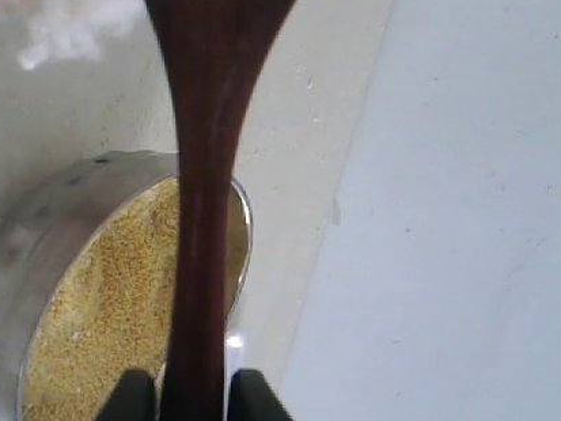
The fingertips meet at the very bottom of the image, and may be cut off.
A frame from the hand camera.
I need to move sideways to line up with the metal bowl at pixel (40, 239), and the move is 51 mm left.
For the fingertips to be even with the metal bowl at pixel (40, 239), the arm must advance 115 mm.
